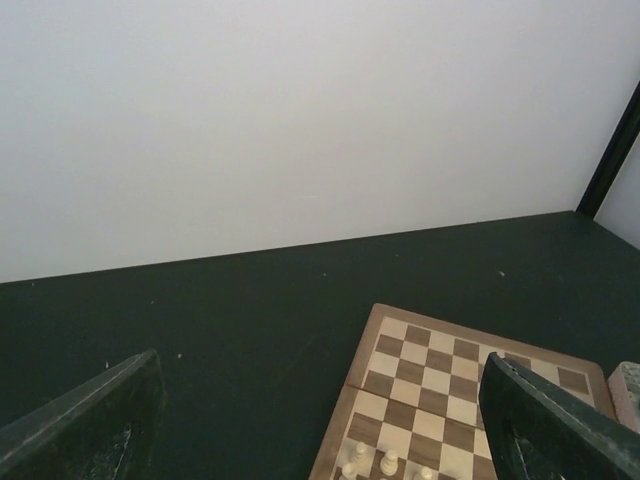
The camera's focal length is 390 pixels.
**Question:** If I'm looking through this camera, how far away is the surface at [518, 190]? In mm, please. Use a full sentence.
**Answer:** The camera is separated from the surface at [518, 190] by 805 millimetres.

**Question:** is the camera less than 400 millimetres away from the surface at [111, 41]
**Answer:** No.

**Question:** For this image, is the camera closer to the surface at [286, 238] or not, when compared with the surface at [474, 327]?
**Answer:** No.

